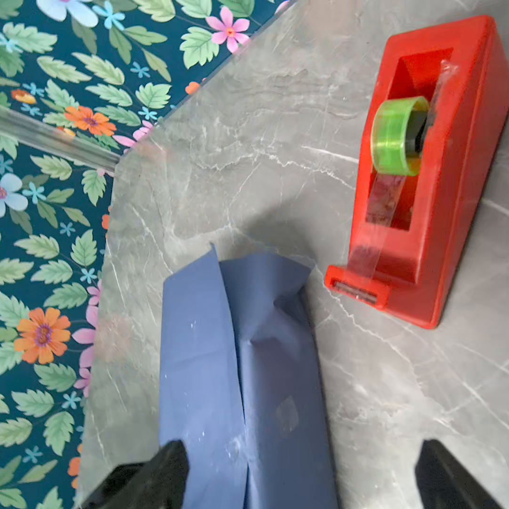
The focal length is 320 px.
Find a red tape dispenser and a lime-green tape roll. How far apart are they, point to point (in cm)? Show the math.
Red tape dispenser: pixel (444, 93), depth ~ 15.8 cm
Lime-green tape roll: pixel (393, 160), depth ~ 17.1 cm
Gap in the image plane ~ 3.4 cm
Depth gap = 17.1 - 15.8 = 1.3 cm
Total distance = sqrt(gap in the image plane**2 + depth gap**2) = sqrt(3.4**2 + 1.3**2) = 3.6 cm
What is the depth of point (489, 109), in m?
0.172
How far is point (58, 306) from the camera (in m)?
0.674
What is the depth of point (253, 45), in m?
0.406
